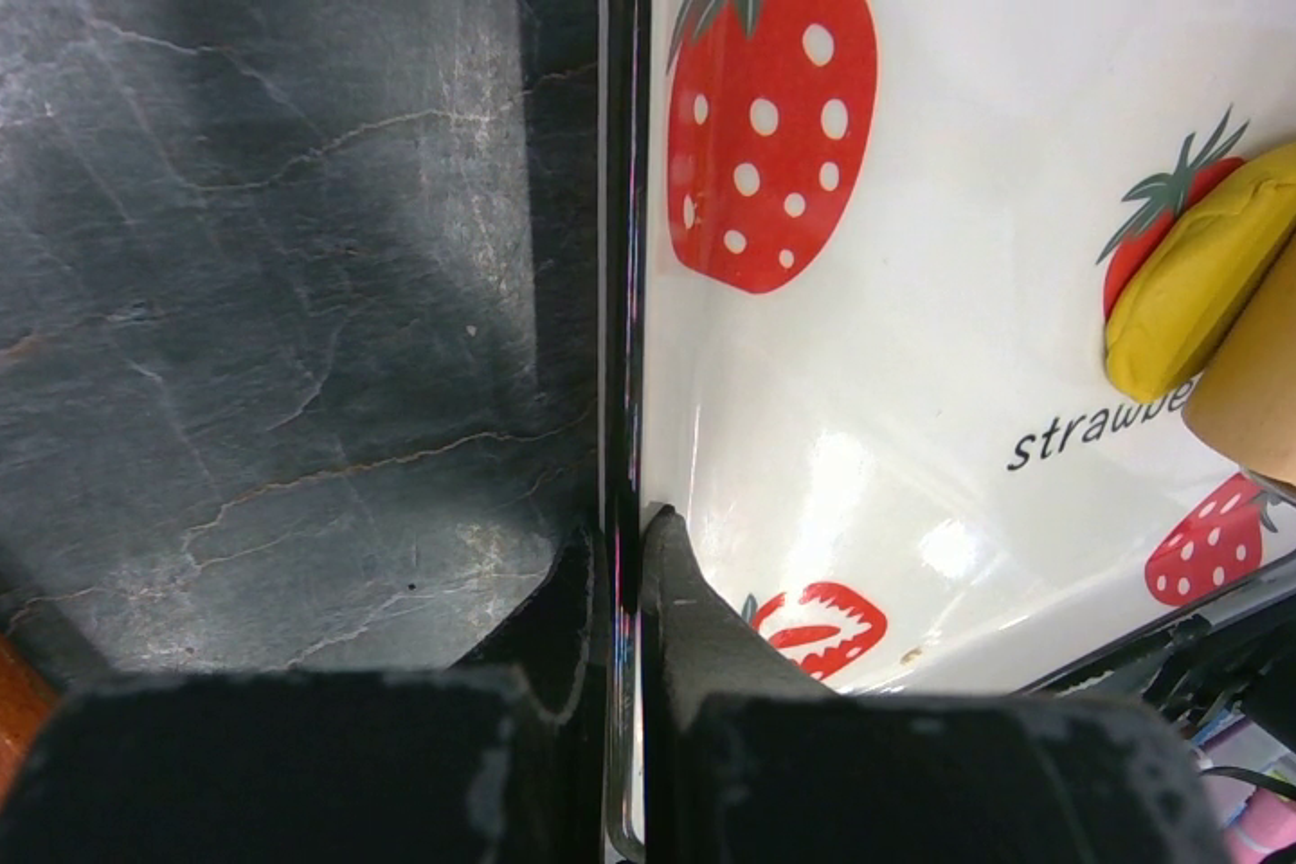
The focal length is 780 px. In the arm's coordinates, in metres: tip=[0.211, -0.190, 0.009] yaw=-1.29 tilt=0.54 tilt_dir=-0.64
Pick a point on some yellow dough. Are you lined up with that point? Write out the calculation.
Yellow dough: pixel (1190, 287)
Spot straight below the gripper: (619, 519)
Gap right in the picture: about 0.144 m
Gap up in the picture: about 0.027 m
Picture right, in the arm's axes = (cos(yaw), sin(yaw)) = (cos(-1.29), sin(-1.29)) = (0.277, -0.961)
Picture up, in the arm's axes = (-sin(yaw), cos(yaw)) = (0.961, 0.277)
Move = gap right * picture right + gap up * picture up = 0.144 * (0.277, -0.961) + 0.027 * (0.961, 0.277) = (0.066, -0.131) m
Target = tip + move = (0.211, -0.190) + (0.066, -0.131) = (0.277, -0.321) m
Length of the move = sqrt(0.066^2 + (-0.131)^2) = 0.147 m
Lined up (within 0.02 m)? 0.147 >= 0.02, so no
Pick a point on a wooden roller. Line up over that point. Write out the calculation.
Wooden roller: pixel (1286, 409)
Spot straight below the gripper: (619, 519)
Gap right in the picture: about 0.165 m
Gap up in the picture: about -0.001 m
Picture right, in the arm's axes = (cos(yaw), sin(yaw)) = (cos(-1.29), sin(-1.29)) = (0.277, -0.961)
Picture up, in the arm's axes = (-sin(yaw), cos(yaw)) = (0.961, 0.277)
Move = gap right * picture right + gap up * picture up = 0.165 * (0.277, -0.961) + (-0.001) * (0.961, 0.277) = (0.045, -0.159) m
Target = tip + move = (0.211, -0.190) + (0.045, -0.159) = (0.256, -0.349) m
Length of the move = sqrt(0.045^2 + (-0.159)^2) = 0.165 m
Lined up before moving (within 0.02 m)? 0.165 >= 0.02, so no
